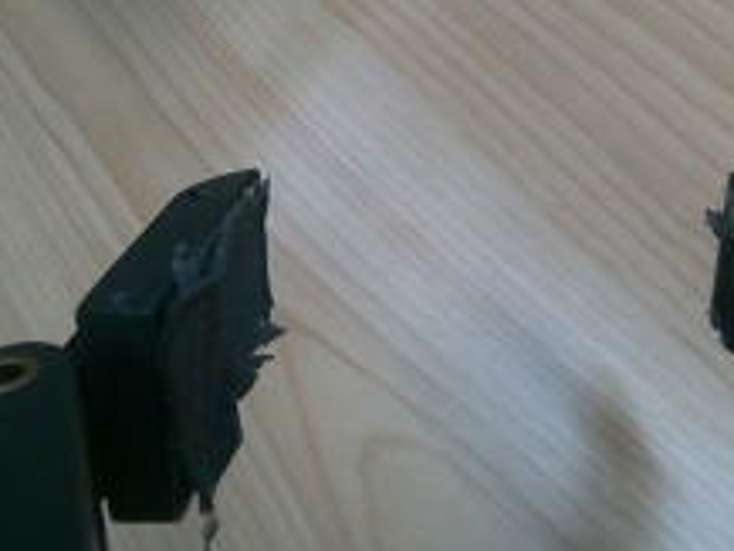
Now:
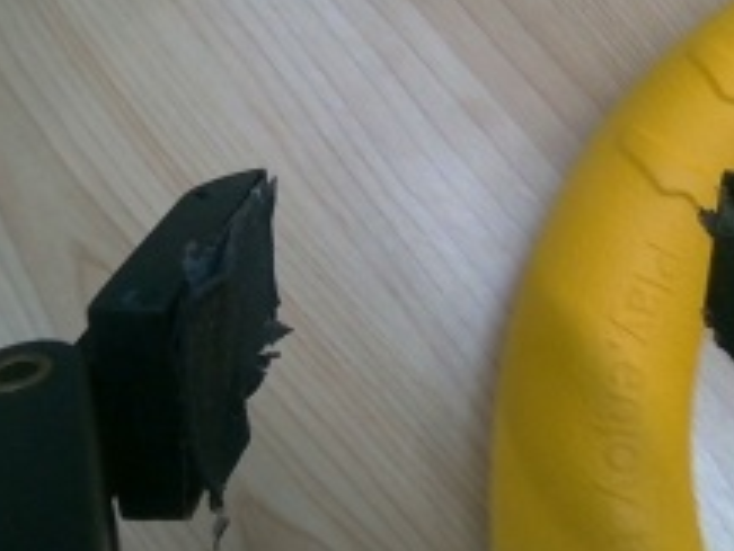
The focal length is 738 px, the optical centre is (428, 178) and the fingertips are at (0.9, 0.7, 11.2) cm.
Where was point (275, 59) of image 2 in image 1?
[488, 85]
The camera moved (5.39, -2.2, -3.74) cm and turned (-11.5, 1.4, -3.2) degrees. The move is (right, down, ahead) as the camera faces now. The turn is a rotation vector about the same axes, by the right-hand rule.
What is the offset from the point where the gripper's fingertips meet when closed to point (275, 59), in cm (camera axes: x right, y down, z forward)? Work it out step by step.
Match in image 1: (488, 85)
Lens distortion: small
With the camera's turn undone = (488, 85) rotated by (11.5, -1.4, 3.2) degrees = (482, -68)
Disparity in x = 482 - 275 = 207 px
Pixels from centre = 482 - 428 = 54 px
Depth = (focal length · move right - pixels from centre · move ahead) / disparity = (738 · 5.39 - 54 · (-3.74)) / 207 = (3977.82 - (-201.96)) / 207 = 4179.78 / 207 = 20.2 cm
Right of the camera = (x - centre x) · depth / focal length = (275 - 428) · 20.2 / 738 = -4.2 cm
Down from the camera = (y - centre y) · depth / focal length = (59 - 178) · 20.2 / 738 = -3.3 cm
Offset = (right, down, depth) - fingertips = (-4.2, -3.3, 20.2) - (0.9, 0.7, 11.2) = (-5.1, -4.0, 9.0) cm
Between the fingers? no
